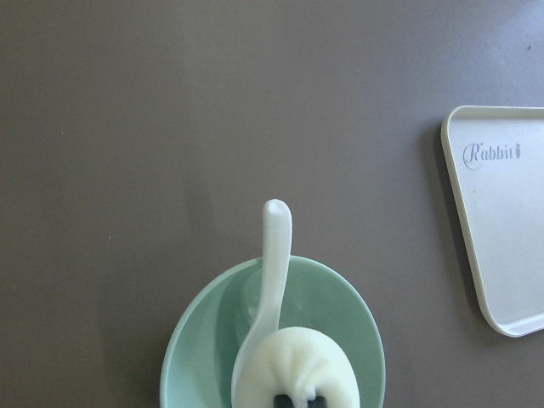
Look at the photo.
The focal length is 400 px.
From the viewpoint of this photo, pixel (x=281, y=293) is 24 cm away.
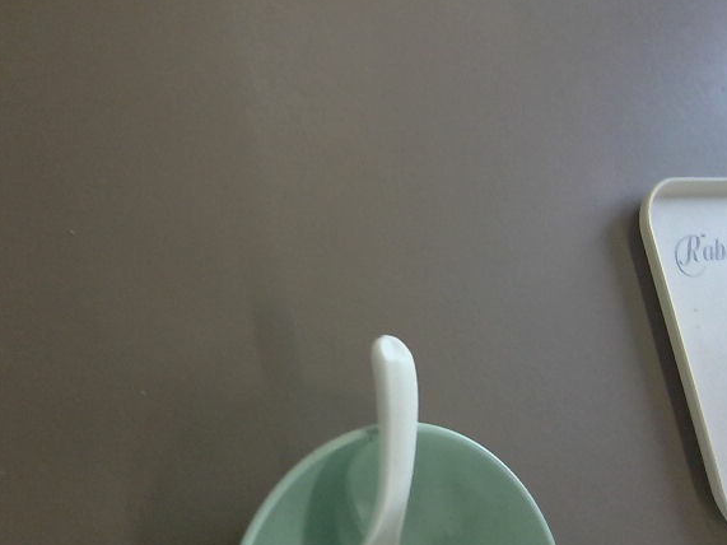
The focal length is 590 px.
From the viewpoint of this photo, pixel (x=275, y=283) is 30 cm away.
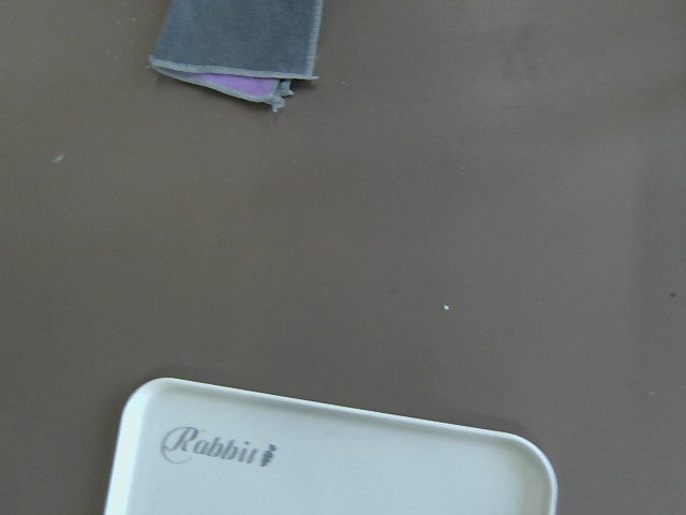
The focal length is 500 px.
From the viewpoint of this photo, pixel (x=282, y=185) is 38 cm away.
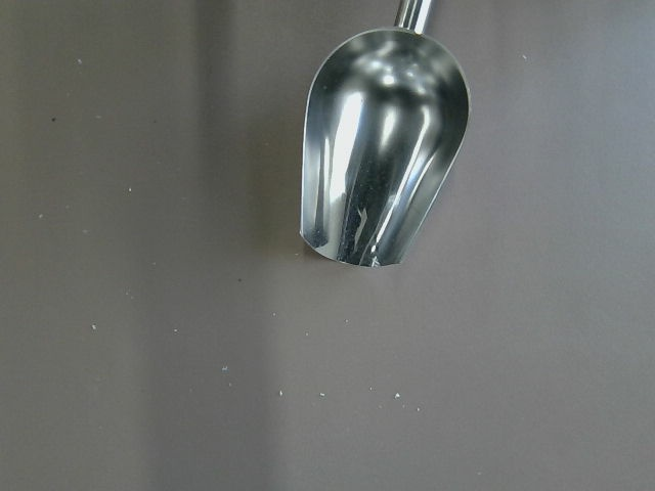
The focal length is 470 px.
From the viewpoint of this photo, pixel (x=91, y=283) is 33 cm away.
